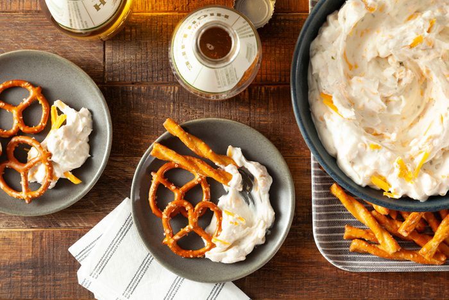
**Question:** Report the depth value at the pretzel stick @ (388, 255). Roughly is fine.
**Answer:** 74 centimeters.

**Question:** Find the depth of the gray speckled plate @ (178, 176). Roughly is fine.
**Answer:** 75 centimeters.

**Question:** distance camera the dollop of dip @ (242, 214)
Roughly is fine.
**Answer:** 73 centimeters.

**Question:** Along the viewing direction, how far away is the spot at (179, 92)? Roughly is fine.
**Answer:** 75 centimeters.

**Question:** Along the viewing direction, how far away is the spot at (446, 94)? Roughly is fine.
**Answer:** 66 centimeters.

